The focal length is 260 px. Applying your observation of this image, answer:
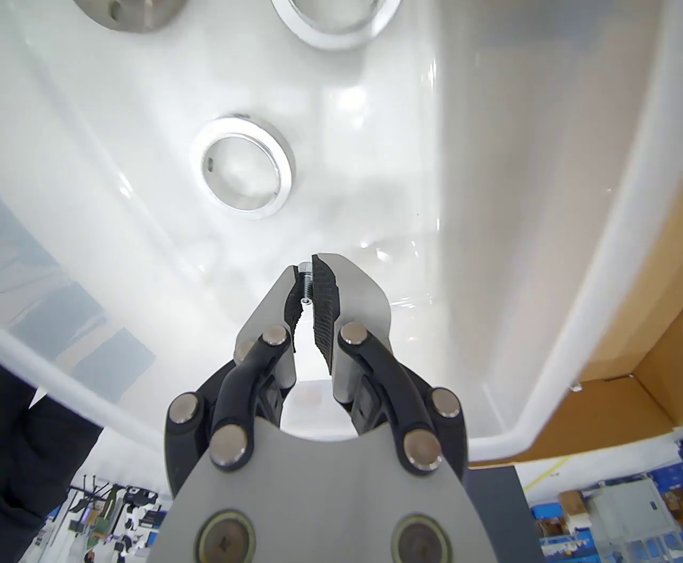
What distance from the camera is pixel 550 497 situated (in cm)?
405.6

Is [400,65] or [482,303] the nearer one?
[400,65]

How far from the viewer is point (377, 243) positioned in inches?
6.32

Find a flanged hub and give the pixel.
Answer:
[134, 13]

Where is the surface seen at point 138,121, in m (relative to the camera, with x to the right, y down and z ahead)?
(-0.093, -0.075, 0.124)

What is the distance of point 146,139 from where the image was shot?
0.129 m

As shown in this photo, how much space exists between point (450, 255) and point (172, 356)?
0.625 ft

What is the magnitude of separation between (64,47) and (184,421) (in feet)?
0.546

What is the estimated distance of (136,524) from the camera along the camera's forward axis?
4.377 meters

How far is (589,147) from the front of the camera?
4.9 centimetres

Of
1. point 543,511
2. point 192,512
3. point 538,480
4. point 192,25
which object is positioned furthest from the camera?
point 543,511

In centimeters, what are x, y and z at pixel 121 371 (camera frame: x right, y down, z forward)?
(-10.7, 5.2, 13.1)

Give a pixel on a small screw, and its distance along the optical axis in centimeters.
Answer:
[305, 282], 12.6 centimeters

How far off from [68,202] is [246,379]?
17.0 cm

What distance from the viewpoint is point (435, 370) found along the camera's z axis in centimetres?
15.3

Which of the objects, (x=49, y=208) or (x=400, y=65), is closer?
(x=400, y=65)

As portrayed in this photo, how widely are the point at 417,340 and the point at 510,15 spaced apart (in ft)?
0.532

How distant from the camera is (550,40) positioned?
0.050 m

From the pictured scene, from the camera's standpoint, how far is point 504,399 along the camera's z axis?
0.382 ft

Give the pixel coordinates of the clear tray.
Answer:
(533, 160)
